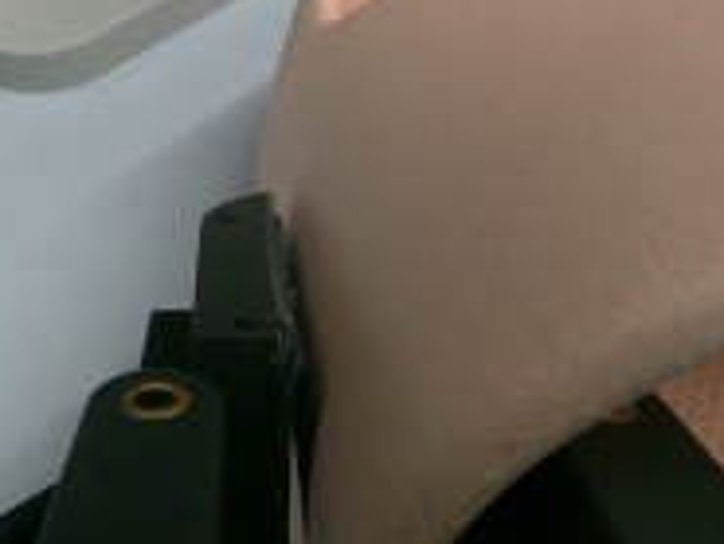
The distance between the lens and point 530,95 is 2.9 in.
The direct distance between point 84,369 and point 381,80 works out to 3.7 in.
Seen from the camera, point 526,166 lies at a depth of 2.8 in.
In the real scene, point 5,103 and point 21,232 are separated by 1.5 in, point to point.
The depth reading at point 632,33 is 2.8 in.
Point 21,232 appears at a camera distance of 6.7 in.
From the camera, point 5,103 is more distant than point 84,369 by 1.3 in.
